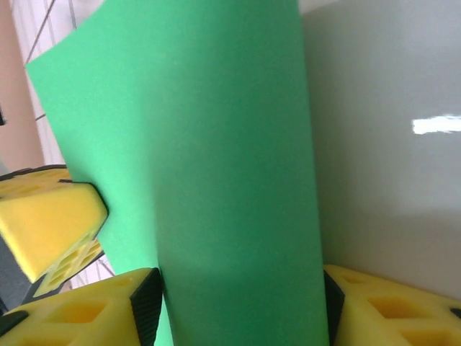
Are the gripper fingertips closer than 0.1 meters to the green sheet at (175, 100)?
Yes
